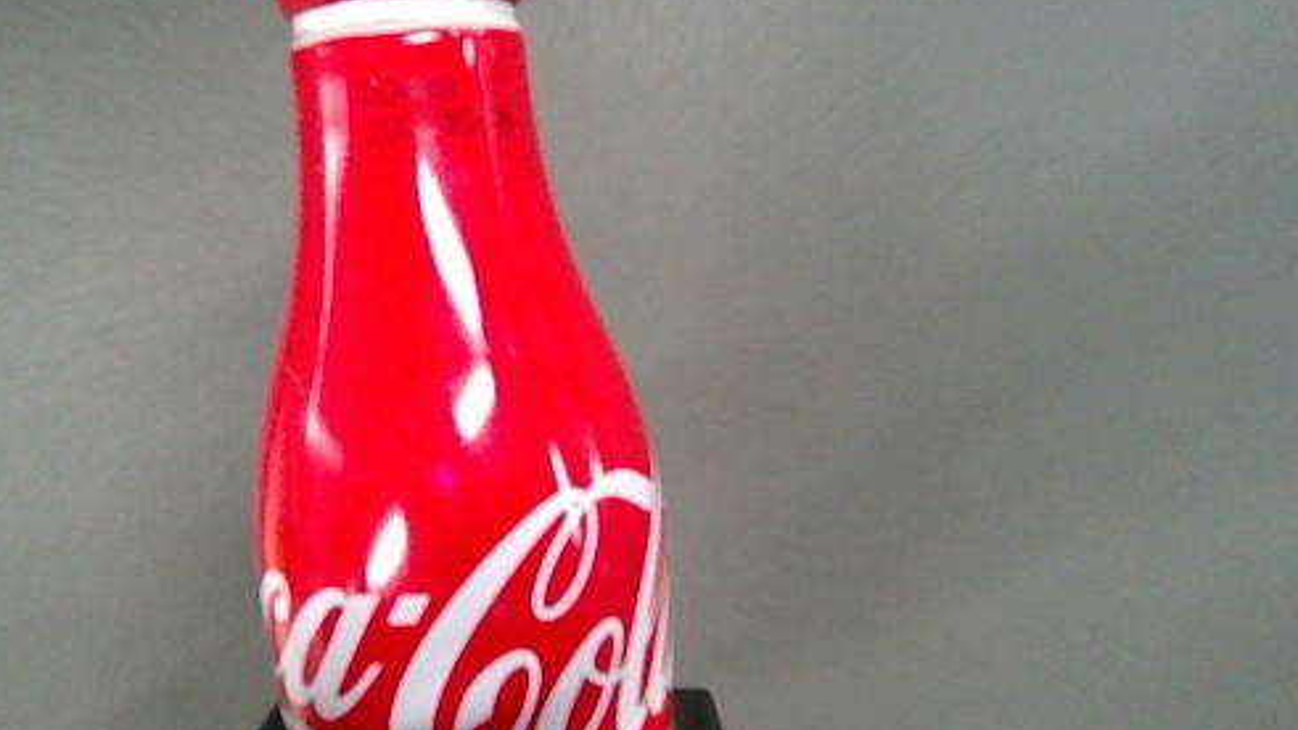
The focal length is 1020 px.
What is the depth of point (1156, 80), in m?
0.287
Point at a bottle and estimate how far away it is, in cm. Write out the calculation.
Position in the image: (463, 551)
Edges: (266, 436), (638, 412)
Span in pixels = √((638 - 266)² + (436 - 412)²) = 373 px
Physical span ≈ 3.8 cm
Distance = focal length · physical span / span in pixels = 1020 · 3.8 / 373 = 10.4 cm
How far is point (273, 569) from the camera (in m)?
0.106
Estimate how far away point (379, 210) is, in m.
0.097
